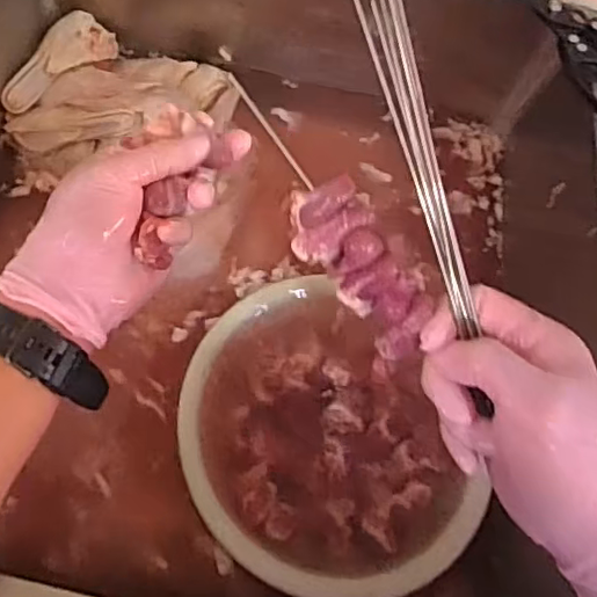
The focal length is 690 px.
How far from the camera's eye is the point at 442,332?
0.366m

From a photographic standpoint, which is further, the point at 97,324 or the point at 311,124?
the point at 311,124

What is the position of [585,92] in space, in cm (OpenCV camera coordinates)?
(22.6, -16.5, 55.0)

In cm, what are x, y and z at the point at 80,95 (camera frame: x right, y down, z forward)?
(-21.9, -20.2, 65.2)

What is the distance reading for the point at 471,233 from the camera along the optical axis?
2.253 feet

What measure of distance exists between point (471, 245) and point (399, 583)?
304mm

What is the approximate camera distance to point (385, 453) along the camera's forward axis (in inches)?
24.01

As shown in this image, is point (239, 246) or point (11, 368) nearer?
point (11, 368)

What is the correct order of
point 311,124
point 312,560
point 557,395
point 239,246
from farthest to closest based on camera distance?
1. point 311,124
2. point 239,246
3. point 312,560
4. point 557,395

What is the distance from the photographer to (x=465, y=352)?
13.80 inches

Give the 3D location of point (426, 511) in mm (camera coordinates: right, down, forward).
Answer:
(98, 163, 596)

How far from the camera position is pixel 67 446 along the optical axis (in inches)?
22.74

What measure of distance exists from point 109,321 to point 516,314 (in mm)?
212

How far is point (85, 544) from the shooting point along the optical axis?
0.549 meters

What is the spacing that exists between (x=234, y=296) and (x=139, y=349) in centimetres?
9.7

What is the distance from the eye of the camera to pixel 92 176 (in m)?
0.365

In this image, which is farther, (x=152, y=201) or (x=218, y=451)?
(x=218, y=451)

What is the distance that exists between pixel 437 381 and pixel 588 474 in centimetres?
7.5

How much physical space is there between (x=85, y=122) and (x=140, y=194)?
1.014 feet

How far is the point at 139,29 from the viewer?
717mm

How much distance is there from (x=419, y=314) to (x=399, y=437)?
270mm

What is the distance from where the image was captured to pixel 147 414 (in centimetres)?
60.7

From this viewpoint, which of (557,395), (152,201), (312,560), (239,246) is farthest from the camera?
(239,246)
